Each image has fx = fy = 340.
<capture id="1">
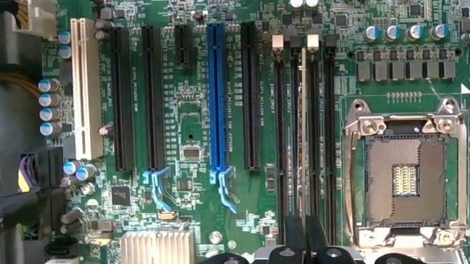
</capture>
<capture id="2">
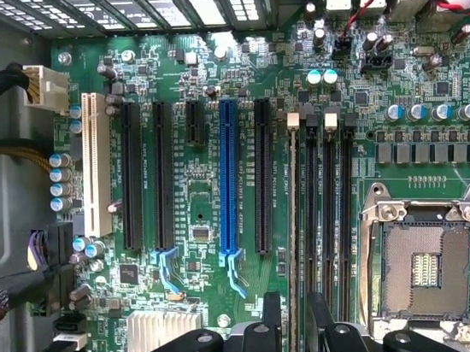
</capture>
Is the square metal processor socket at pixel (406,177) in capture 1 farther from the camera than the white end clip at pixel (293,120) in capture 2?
Yes
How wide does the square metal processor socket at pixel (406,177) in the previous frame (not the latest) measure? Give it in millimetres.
49 mm
